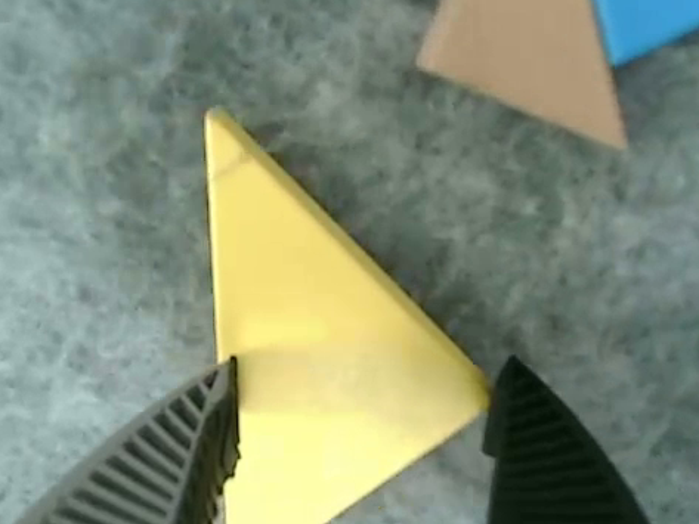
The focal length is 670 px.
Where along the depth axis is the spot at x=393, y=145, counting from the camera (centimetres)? In camera coordinates, the spot at x=393, y=145 has a depth of 11.0 centimetres.
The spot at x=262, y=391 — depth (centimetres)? The spot at x=262, y=391 has a depth from the camera of 12.1 centimetres.
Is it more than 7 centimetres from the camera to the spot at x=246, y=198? Yes
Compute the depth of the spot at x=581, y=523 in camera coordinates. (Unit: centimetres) From where the picture was taken, the spot at x=581, y=523 is about 8.5 centimetres away.
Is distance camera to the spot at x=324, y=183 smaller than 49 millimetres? No
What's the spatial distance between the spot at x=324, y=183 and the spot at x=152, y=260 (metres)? The straight-line distance between the spot at x=324, y=183 and the spot at x=152, y=260 is 0.033 metres.
